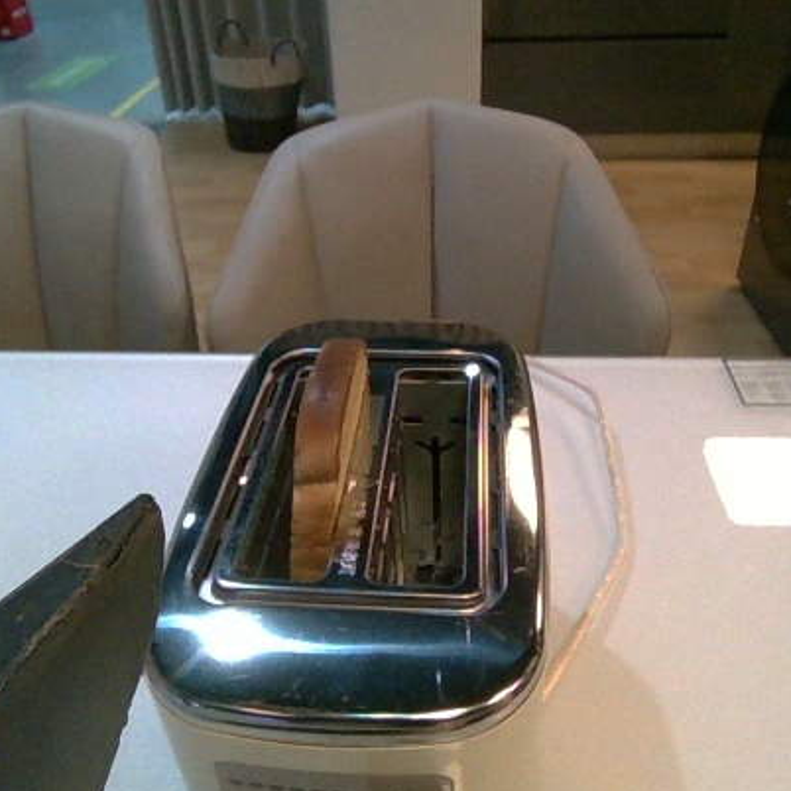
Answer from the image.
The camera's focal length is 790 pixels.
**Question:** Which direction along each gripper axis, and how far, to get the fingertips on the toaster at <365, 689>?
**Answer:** Move 0.027 m to the left, 0.160 m down and 0.095 m forward.

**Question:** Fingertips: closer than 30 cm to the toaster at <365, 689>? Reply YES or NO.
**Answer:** YES.

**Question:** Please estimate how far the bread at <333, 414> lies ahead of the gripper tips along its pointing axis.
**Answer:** 0.201 m from the fingertips.

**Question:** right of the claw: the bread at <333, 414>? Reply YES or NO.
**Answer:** NO.

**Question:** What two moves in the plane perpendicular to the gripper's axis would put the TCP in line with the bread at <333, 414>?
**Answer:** The in-plane displacement from the gripper axis to the bread at <333, 414> amounts to 0.045 m to the left and 0.120 m down.

